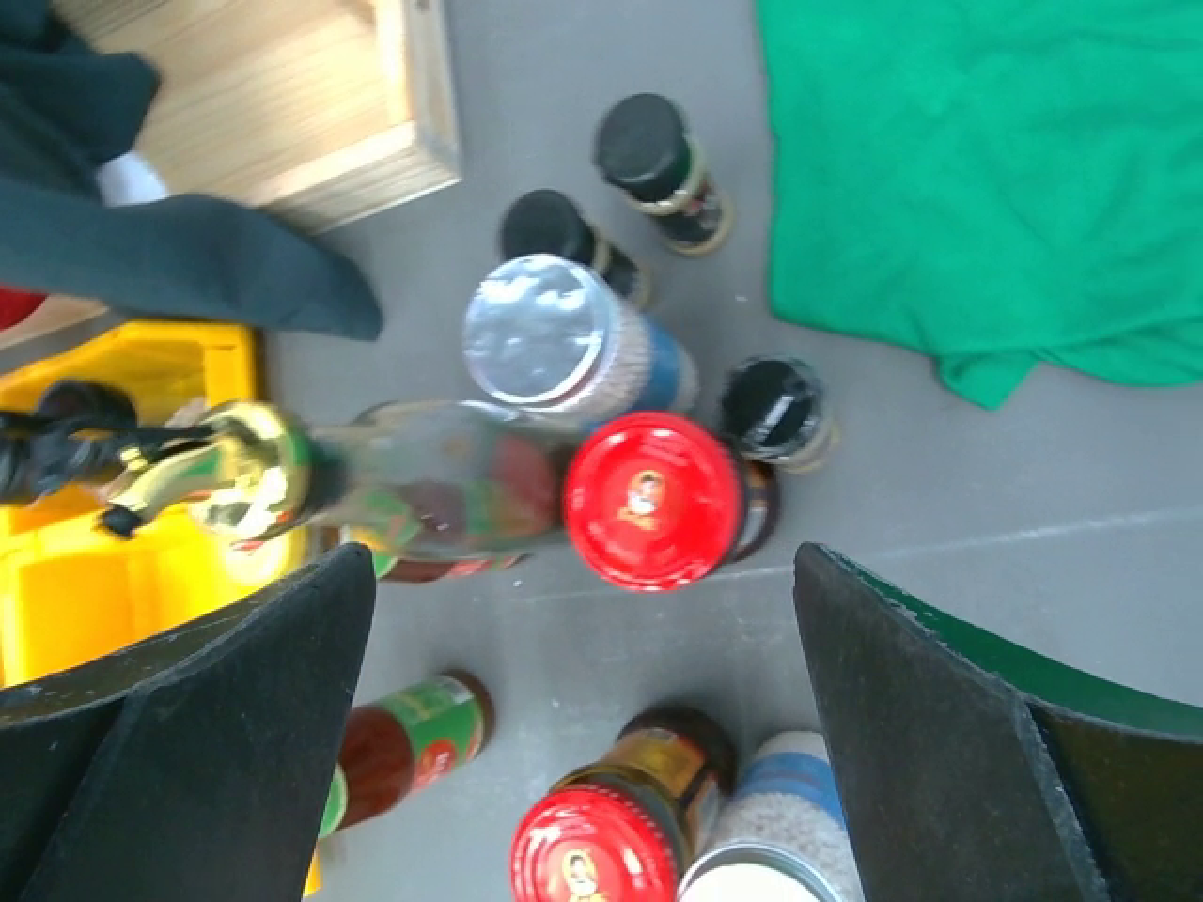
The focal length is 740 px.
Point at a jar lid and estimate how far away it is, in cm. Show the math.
Pixel: (653, 489)
Endpoints: (566, 502), (743, 502)
Span in the image = 743 - 566 = 177 px
Actual span: about 6.6 cm
Depth = focal length * actual span / span in the image = 740 * 6.6 / 177 = 27.6 cm
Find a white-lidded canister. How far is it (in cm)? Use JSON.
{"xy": [779, 846], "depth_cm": 24.6}
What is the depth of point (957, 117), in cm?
33.8
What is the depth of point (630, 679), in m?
0.408
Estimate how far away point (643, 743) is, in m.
0.337
